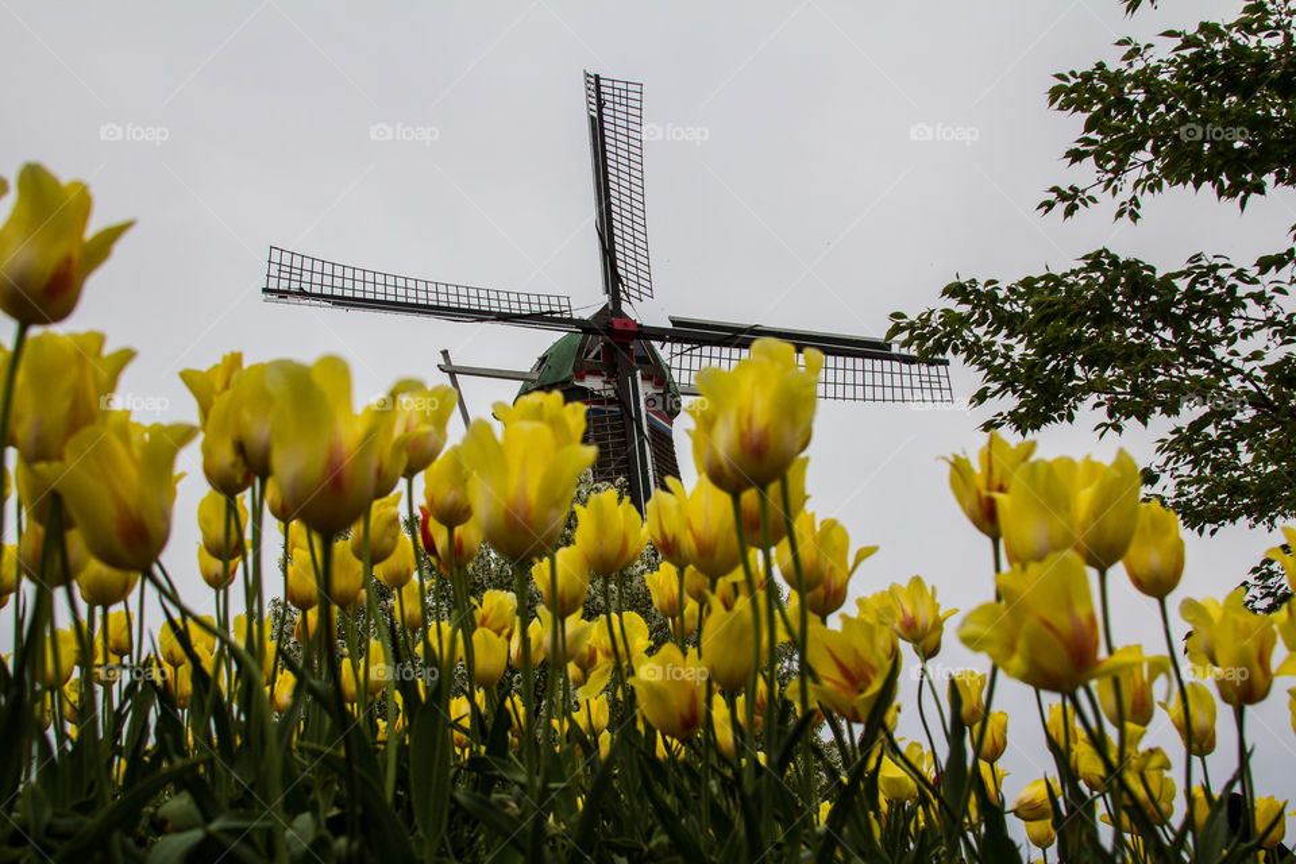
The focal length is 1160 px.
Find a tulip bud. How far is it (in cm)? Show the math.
Pixel: (755, 415)
Edges: (713, 482), (795, 350)
Apparent size = sqrt((795 - 713)^2 + (482 - 350)^2) = 155 px
Real size: about 7.6 cm
Distance = focal length * real size / apparent size = 1160 * 7.6 / 155 = 56.9 cm
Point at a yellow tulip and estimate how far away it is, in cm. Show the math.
Pixel: (1042, 625)
Edges: (996, 582), (1115, 671)
Apparent size = sqrt((1115 - 996)^2 + (671 - 582)^2) = 149 px
Real size: about 6.2 cm
Distance = focal length * real size / apparent size = 1160 * 6.2 / 149 = 48.3 cm
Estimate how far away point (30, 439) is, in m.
0.51
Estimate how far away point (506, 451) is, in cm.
59.0
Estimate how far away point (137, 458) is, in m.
0.50
